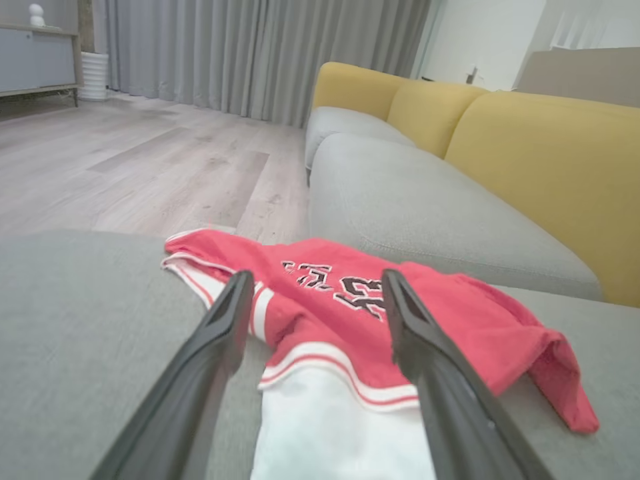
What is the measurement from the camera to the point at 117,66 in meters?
3.18

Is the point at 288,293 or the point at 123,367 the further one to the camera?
the point at 288,293

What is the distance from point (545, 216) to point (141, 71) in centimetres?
370.7

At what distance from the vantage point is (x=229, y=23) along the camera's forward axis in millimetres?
3099

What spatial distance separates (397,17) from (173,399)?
3.85m

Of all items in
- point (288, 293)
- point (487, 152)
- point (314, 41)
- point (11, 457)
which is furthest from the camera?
point (314, 41)

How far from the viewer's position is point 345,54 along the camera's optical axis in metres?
3.26

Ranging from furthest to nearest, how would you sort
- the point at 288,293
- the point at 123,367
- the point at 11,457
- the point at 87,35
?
the point at 87,35
the point at 288,293
the point at 123,367
the point at 11,457

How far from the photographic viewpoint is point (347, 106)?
2648mm

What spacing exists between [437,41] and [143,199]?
273.8cm

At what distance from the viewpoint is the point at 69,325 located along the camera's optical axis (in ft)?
0.76

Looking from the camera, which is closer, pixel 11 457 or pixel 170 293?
pixel 11 457

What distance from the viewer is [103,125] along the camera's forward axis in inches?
81.69

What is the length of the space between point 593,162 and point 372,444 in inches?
36.66

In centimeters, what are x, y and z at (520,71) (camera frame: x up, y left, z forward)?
(84.1, -99.7, 163.6)

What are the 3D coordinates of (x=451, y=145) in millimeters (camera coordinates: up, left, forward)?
(447, -614, 1552)

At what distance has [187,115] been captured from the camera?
9.605ft

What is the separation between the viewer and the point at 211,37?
314.8 cm

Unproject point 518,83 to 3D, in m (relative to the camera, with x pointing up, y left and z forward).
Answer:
(0.782, -0.989, 1.641)

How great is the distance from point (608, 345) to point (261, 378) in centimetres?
38.0

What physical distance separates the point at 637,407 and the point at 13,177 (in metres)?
1.77

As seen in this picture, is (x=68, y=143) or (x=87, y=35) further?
(x=87, y=35)

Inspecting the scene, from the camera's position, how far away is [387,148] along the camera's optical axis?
1.26 meters
